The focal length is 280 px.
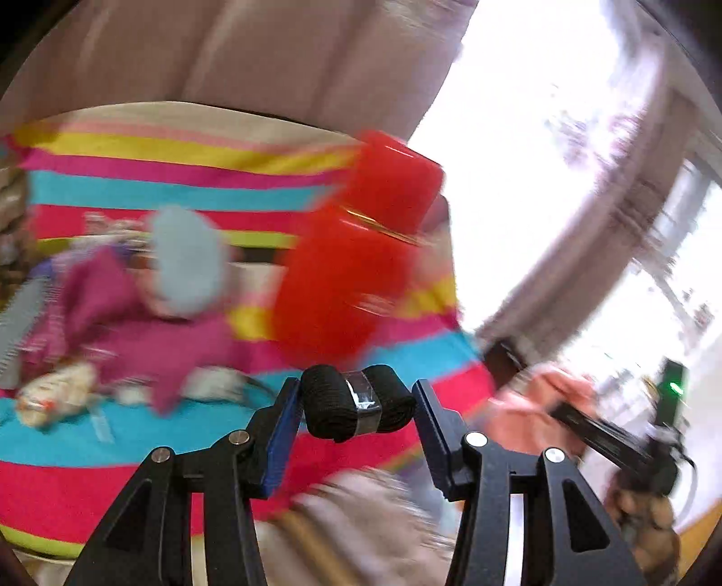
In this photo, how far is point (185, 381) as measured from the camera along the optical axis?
198 mm

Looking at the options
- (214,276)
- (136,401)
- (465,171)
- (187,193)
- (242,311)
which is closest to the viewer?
(136,401)

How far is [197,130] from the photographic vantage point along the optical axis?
1.243ft

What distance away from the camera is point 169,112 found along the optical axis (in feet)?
1.07

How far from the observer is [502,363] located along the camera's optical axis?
154.5 cm

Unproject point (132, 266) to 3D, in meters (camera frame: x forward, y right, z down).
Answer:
(0.193, -0.207, -0.038)

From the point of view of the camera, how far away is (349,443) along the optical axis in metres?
0.22

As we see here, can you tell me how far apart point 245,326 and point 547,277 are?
4.273 feet

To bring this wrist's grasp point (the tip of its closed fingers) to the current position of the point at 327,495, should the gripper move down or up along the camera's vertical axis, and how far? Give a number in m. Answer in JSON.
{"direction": "down", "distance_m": 0.074}

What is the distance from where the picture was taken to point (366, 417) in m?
0.09

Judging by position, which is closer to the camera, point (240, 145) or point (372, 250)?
point (372, 250)

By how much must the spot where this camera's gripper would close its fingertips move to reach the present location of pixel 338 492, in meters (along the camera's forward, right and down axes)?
(0.008, -0.011, 0.074)

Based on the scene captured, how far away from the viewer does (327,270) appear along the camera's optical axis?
0.689ft

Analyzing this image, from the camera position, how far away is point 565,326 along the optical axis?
1.38m

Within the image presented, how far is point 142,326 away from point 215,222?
254 mm

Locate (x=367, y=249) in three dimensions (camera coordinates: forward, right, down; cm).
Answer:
(20.1, 0.8, -4.3)

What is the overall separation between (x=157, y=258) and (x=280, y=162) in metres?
0.39

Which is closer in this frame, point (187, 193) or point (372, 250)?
point (372, 250)

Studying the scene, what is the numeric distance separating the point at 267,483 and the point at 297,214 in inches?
19.78

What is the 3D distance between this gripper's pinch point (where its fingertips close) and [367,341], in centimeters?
13.7

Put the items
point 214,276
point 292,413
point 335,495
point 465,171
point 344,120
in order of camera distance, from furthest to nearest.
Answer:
point 465,171, point 344,120, point 214,276, point 335,495, point 292,413

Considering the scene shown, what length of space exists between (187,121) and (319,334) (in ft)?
1.57

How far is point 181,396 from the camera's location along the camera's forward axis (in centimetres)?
19.3

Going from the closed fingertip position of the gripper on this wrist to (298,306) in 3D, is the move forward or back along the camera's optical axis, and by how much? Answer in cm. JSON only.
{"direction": "forward", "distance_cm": 10.3}

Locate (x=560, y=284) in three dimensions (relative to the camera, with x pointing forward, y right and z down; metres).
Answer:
(1.395, 1.267, -0.149)

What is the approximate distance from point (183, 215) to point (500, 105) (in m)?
0.90

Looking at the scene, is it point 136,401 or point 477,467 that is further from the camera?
point 136,401
